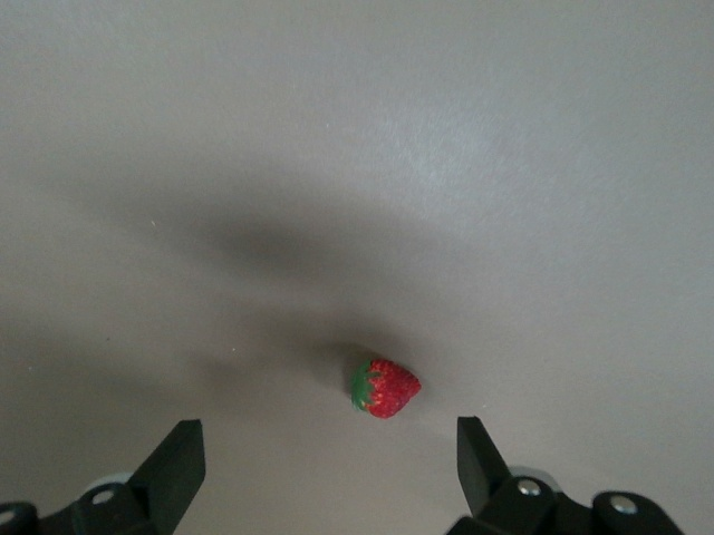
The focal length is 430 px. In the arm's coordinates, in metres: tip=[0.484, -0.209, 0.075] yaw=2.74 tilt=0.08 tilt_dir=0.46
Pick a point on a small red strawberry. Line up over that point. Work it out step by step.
Small red strawberry: at (383, 387)
Where the gripper would land: (346, 347)
Gap right in the picture ≈ 0.021 m
Gap up in the picture ≈ -0.014 m
Picture right, in the arm's axes = (cos(yaw), sin(yaw)) = (cos(2.74), sin(2.74)) = (-0.920, 0.391)
Picture up, in the arm's axes = (-sin(yaw), cos(yaw)) = (-0.391, -0.920)
Move = gap right × picture right + gap up × picture up = 0.021 × (-0.920, 0.391) + (-0.014) × (-0.391, -0.920) = (-0.014, 0.021) m
New position = tip + move = (0.484, -0.209) + (-0.014, 0.021) = (0.470, -0.188) m
Length of the move = √((-0.014)² + 0.021²) = 0.025 m
Lined up before the move (within 0.02 m)? 0.025 ≥ 0.02, so no
